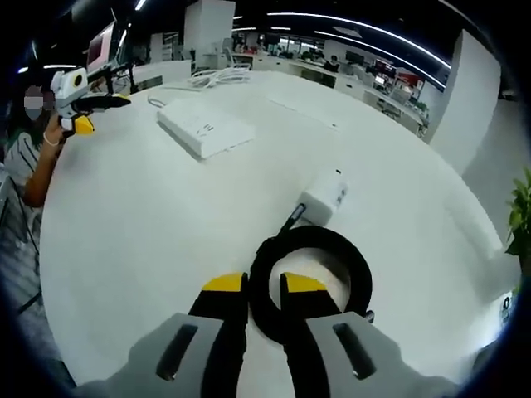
A curtain is lowered over the photo from its top edge. Which of the power strip or the white charger gets covered first?
the power strip

If this picture were rotated 180 degrees, would the white charger end up to the left or right of the power strip?
left

To put a marker next to the power strip on the side nearest the white charger, should it go on the left or right of the power strip in the photo?
right

A rope from the camera is just long enough to reach the power strip. Would it reach the white charger too?
yes

If y grows downward from the top of the photo, does the power strip have a bigger y than the white charger?
no

